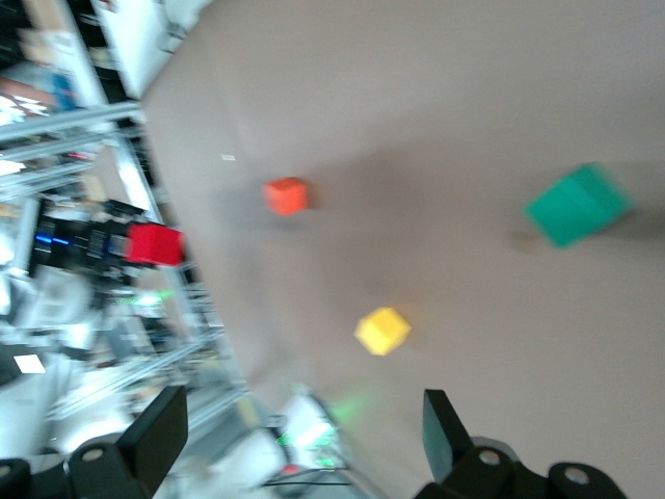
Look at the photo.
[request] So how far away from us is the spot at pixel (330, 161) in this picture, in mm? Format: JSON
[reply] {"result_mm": 638}
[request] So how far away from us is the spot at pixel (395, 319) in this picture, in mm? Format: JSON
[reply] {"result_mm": 649}
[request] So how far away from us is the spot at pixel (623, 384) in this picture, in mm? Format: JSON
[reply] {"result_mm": 399}
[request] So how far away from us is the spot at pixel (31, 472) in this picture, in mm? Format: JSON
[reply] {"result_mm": 105}
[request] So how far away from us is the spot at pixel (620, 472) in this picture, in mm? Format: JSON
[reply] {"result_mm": 440}
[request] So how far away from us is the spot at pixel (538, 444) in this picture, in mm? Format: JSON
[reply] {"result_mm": 518}
